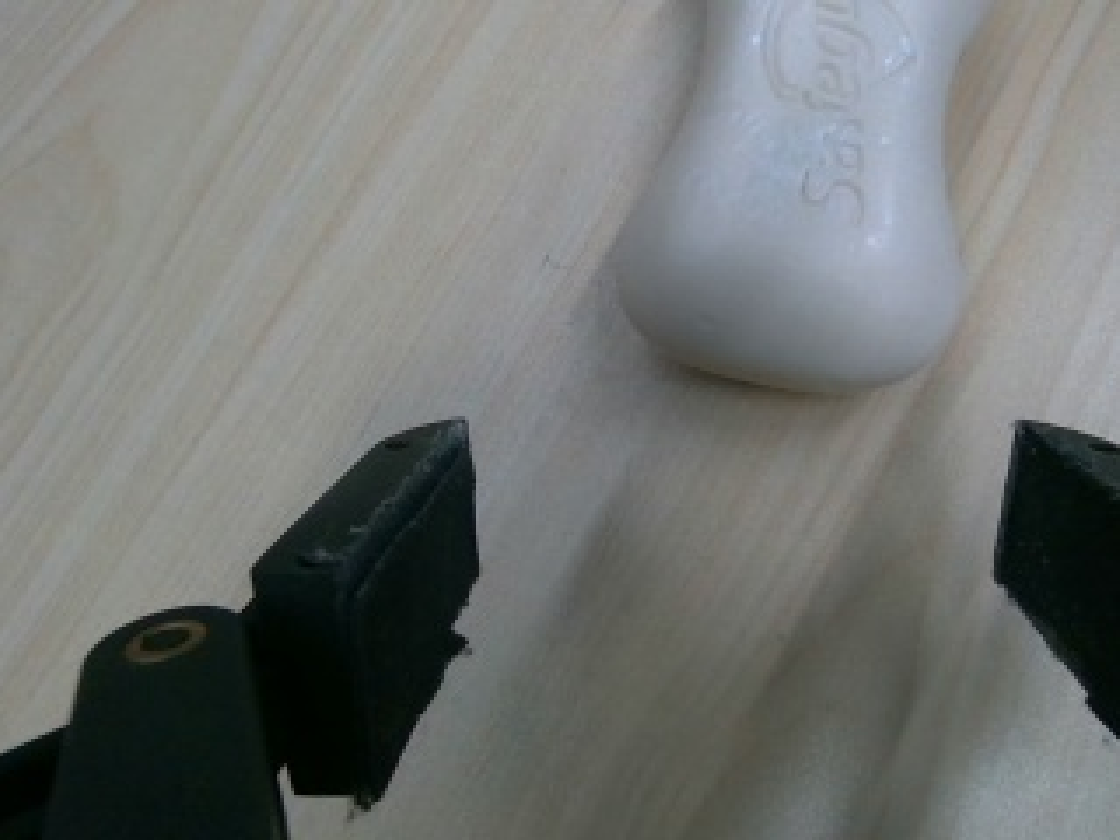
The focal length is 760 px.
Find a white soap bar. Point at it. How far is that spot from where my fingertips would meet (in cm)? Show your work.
Where the fingertips would meet: at (737, 470), depth ≈ 11.4 cm
White soap bar: at (782, 253), depth ≈ 10.4 cm
Forward = object depth − fingertip depth = 10.4 − 11.4 = -1.0 cm
Right of the fingertips ≈ 0.6 cm
Down from the fingertips ≈ -3.0 cm
Distance = √(forward² + right² + down²) = √((-1.0)² + 0.6² + (-3.0)²) = 3.2 cm
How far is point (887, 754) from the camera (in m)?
0.12
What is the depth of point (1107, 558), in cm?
7.7
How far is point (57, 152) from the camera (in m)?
0.16
